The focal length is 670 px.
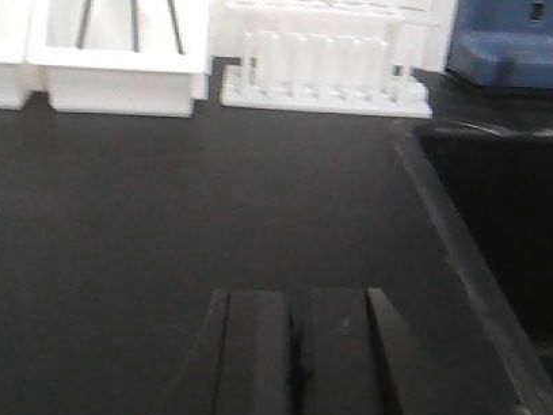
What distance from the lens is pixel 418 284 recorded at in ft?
1.439

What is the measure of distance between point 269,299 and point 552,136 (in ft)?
1.982

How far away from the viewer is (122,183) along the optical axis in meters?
0.533

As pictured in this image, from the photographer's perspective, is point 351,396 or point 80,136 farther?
point 80,136

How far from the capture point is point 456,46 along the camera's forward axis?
2.671ft

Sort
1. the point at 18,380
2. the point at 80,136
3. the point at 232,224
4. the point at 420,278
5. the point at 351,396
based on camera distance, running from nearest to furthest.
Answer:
the point at 351,396, the point at 18,380, the point at 420,278, the point at 232,224, the point at 80,136

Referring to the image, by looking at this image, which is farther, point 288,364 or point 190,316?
point 190,316

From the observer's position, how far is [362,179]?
568 mm

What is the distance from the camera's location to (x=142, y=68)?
62.5cm

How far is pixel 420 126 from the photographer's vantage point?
26.14 inches

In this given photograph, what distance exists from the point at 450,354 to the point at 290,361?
0.307 meters

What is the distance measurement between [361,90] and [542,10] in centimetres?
27.7

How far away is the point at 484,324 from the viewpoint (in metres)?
0.403

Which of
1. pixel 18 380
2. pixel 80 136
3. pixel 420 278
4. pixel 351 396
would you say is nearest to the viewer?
pixel 351 396

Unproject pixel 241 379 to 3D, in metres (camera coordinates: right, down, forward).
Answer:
(-0.005, 0.023, 0.092)

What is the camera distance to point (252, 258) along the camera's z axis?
457mm

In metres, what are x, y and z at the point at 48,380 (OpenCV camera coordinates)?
(-0.115, 0.087, 0.352)

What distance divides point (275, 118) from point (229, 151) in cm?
9.3

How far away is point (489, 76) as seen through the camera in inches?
29.79

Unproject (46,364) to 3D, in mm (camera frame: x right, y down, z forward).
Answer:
(-119, 81, 362)

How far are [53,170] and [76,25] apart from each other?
218 millimetres

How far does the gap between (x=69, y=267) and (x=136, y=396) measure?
4.78 inches

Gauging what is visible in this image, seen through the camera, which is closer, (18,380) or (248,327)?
(248,327)
